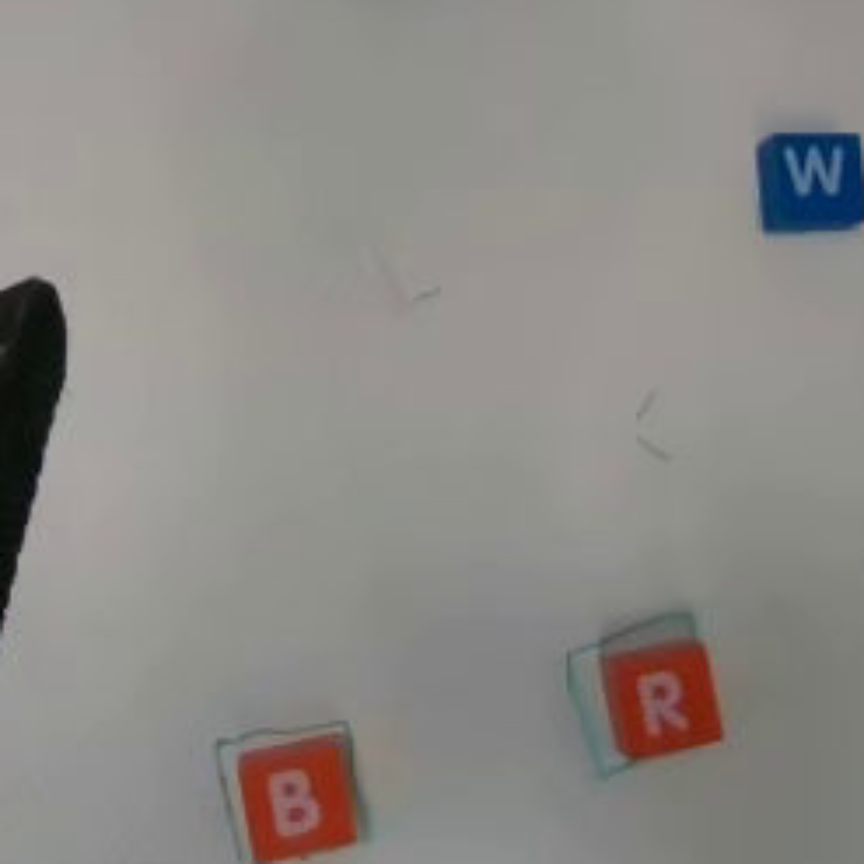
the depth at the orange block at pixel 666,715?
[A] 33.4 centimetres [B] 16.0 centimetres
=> A
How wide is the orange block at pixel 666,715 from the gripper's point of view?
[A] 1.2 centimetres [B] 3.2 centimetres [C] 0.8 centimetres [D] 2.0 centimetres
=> B
